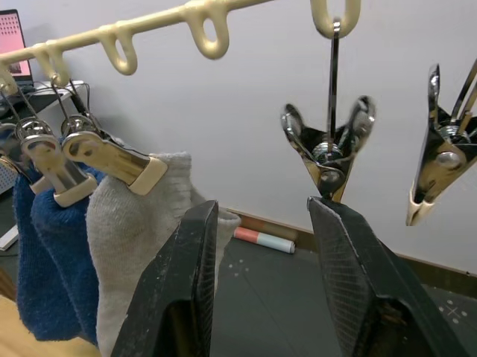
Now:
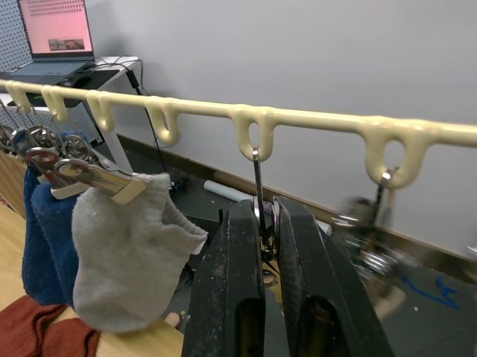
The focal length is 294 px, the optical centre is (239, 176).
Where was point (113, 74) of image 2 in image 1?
[56, 98]
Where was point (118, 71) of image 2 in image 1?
[61, 95]
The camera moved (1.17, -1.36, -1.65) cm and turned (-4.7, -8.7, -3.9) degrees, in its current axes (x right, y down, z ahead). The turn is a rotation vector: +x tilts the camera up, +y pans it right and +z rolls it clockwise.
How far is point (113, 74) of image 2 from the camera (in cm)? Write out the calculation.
In image 1: (56, 98)
Lens distortion: small
With the camera's turn undone = (56, 98) rotated by (4.7, 8.7, 3.9) degrees = (115, 68)
Parallax in y = 68 − 74 = -6 px, too small to triangulate
Depth by eye ≈ 101.6 cm
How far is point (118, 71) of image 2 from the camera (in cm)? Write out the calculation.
In image 1: (61, 95)
Lens distortion: small
With the camera's turn undone = (61, 95) rotated by (4.7, 8.7, 3.9) degrees = (120, 65)
Parallax in y = 65 − 71 = -6 px, too small to triangulate
Depth by eye ≈ 103.7 cm
